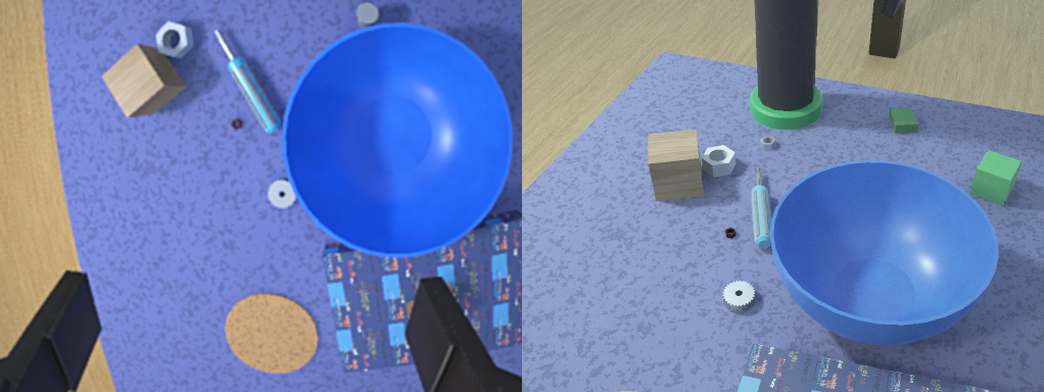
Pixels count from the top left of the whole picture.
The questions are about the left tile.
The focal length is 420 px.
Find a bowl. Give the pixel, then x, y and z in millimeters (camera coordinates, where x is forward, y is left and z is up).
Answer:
(397, 140), at (371, -126, 50)

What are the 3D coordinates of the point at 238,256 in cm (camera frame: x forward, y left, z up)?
(44.1, 2.4, -6.3)

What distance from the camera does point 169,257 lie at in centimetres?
46.3

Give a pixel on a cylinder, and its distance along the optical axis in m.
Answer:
(368, 15), 0.326 m

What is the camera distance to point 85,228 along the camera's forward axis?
1.593 feet

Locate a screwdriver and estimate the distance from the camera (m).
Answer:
[251,88], 0.379 m

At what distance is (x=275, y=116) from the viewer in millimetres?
384

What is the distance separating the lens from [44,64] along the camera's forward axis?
48.48 inches

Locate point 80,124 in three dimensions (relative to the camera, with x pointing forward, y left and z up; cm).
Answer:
(45.5, 21.1, 8.1)

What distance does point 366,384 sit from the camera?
0.440 meters

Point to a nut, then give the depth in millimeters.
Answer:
[166, 36], 397 millimeters

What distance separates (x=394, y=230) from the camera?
351 millimetres

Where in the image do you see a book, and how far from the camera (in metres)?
(390,285), 0.374 metres

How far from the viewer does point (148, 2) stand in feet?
1.320

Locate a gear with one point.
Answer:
(277,193)

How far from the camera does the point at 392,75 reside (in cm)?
35.1
